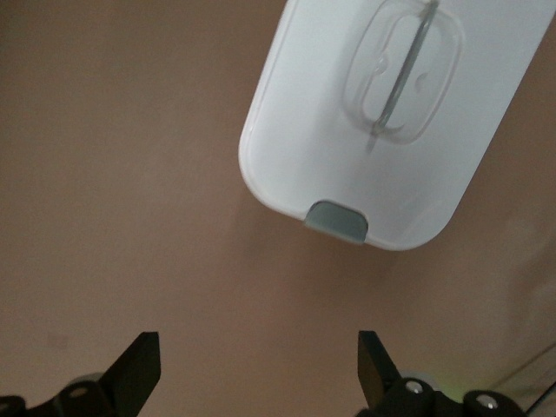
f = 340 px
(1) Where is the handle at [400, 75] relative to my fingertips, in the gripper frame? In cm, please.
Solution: right: 12 cm; up: 18 cm; forward: 17 cm
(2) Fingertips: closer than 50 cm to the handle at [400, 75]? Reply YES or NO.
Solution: YES
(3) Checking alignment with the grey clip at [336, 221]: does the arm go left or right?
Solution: right
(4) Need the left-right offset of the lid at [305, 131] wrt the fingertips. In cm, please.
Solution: right: 3 cm
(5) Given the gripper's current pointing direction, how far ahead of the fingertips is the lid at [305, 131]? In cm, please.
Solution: roughly 17 cm
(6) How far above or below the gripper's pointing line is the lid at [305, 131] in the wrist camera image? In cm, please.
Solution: up: 12 cm
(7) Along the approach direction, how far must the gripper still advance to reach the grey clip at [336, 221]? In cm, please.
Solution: roughly 18 cm
